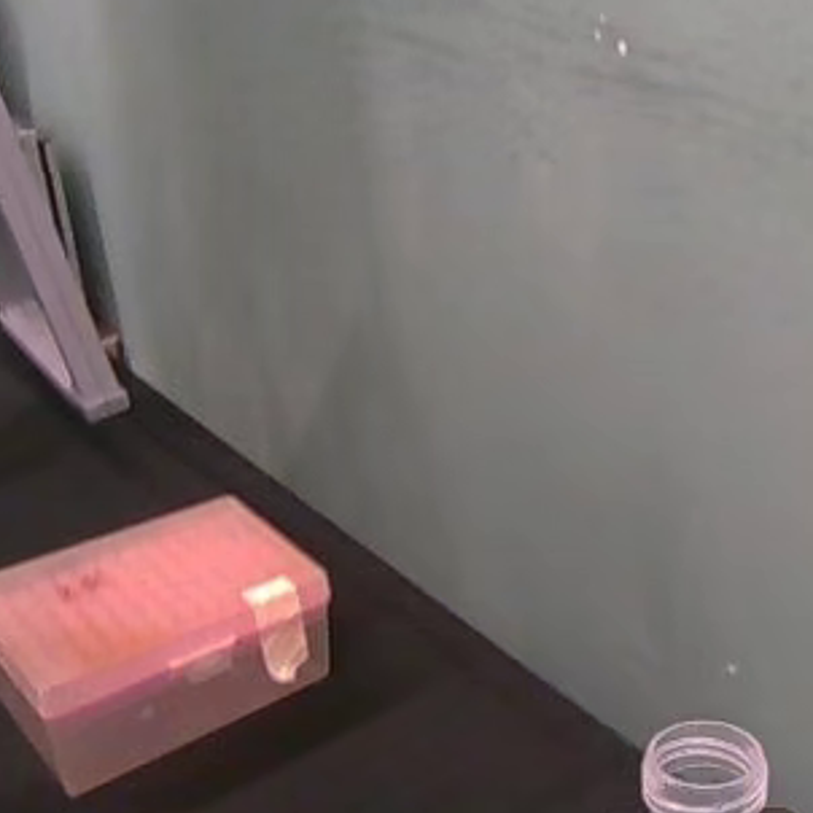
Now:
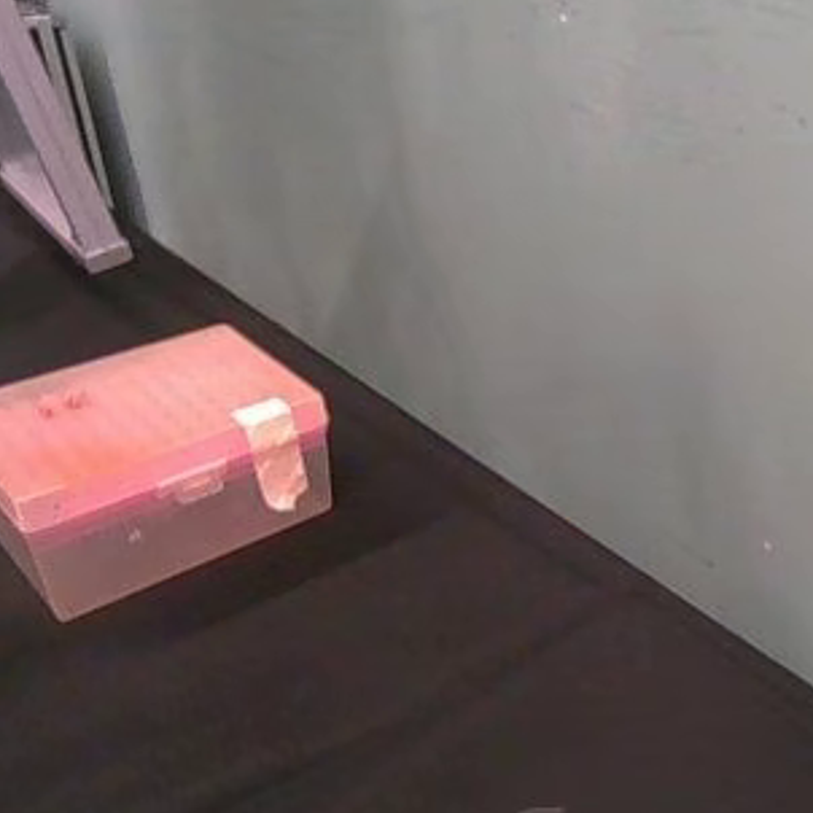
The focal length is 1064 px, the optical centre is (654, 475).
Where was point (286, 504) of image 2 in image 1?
[288, 674]
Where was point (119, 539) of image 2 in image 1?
[133, 717]
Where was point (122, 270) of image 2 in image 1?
[119, 419]
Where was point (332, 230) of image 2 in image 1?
[309, 348]
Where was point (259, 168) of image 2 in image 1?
[239, 285]
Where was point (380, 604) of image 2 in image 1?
[379, 775]
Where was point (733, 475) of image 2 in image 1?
[700, 601]
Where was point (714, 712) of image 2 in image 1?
out of view
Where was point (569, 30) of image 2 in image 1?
[548, 182]
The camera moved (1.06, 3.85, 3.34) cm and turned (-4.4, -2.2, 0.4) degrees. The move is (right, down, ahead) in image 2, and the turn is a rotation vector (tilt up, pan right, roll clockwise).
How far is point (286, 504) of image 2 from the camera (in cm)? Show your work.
In image 1: (288, 674)
Lens distortion: small
Without the rotation = (288, 674) rotated by (4.4, 2.2, -0.4) degrees = (338, 591)
Parallax in y = 591 - 504 = 87 px
Pixels from centre = 591 - 475 = 116 px
Depth = (focal length × move down - pixels from centre × move ahead) / parallax = (1064 × 3.85 - 116 × 3.34) / 87 = (4096.4 - 387.44) / 87 = 3708.96 / 87 = 42.6 cm
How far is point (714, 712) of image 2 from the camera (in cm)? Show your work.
In image 1: out of view, so can't triangulate
Depth ≈ 35.8 cm
